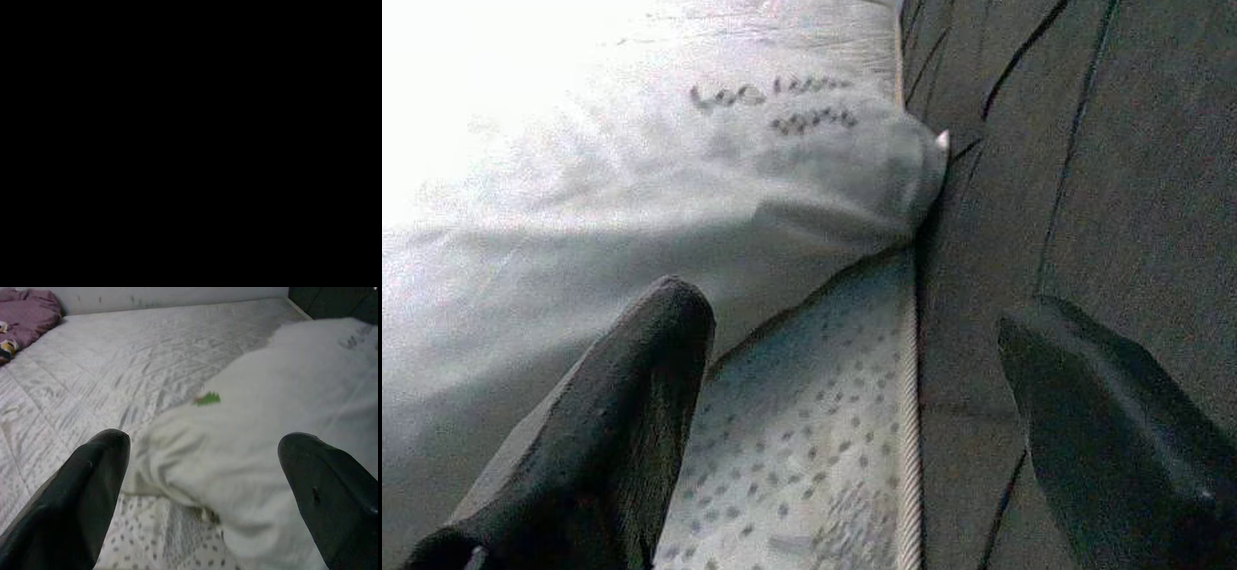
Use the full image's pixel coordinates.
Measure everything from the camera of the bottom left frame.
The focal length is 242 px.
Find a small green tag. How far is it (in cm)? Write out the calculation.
Pixel: (207, 398)
Edge pixels: (193, 400), (219, 396)
Apparent size = √((219 − 193)² + (400 − 396)²) = 26 px
Real size ≈ 4.3 cm
Depth = focal length × real size / apparent size = 242 × 4.3 / 26 = 40.0 cm
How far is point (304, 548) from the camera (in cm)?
24.4
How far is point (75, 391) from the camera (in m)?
0.708
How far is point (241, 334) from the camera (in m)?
0.924
